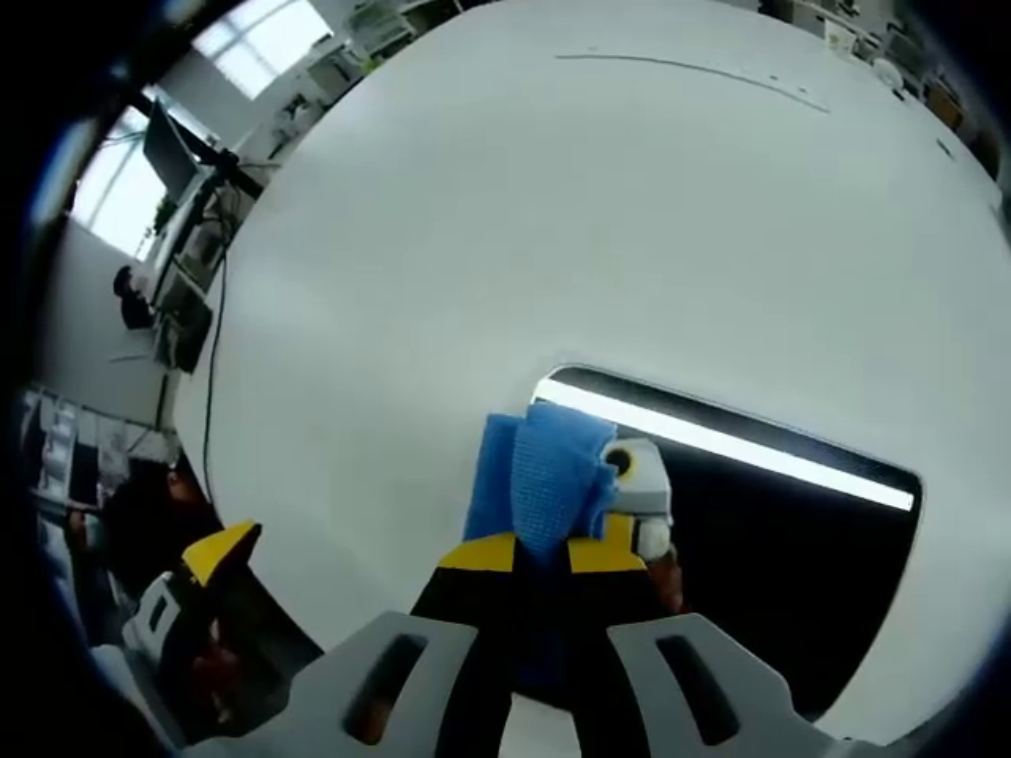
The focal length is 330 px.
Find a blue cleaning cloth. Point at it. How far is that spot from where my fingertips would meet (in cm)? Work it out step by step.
Where the fingertips would meet: at (555, 521), depth ≈ 12.8 cm
Blue cleaning cloth: at (542, 482), depth ≈ 10.2 cm
Forward = object depth - fingertip depth = 10.2 - 12.8 = -2.6 cm
Right of the fingertips ≈ -0.7 cm
Down from the fingertips ≈ -2.5 cm
Distance = √(forward² + right² + down²) = √((-2.6)² + (-0.7)² + (-2.5)²) = 3.7 cm
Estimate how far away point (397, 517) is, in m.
0.15
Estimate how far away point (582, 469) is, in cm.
10.4
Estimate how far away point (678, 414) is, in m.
0.12
